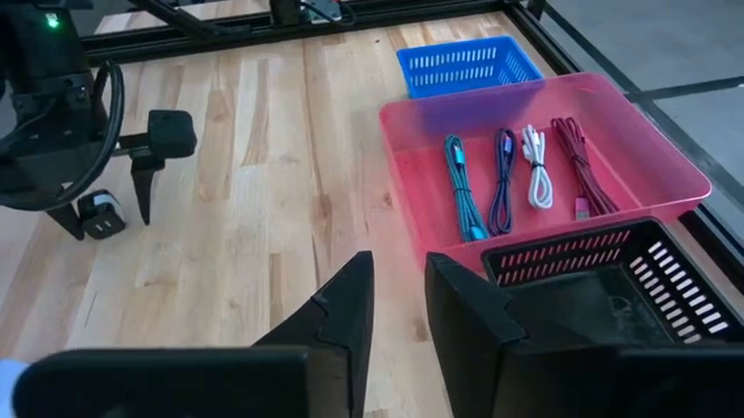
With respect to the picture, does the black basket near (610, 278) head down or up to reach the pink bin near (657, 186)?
up
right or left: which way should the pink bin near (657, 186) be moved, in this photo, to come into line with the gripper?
left
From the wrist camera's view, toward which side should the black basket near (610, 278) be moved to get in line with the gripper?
left
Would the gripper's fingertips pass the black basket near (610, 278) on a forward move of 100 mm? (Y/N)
N
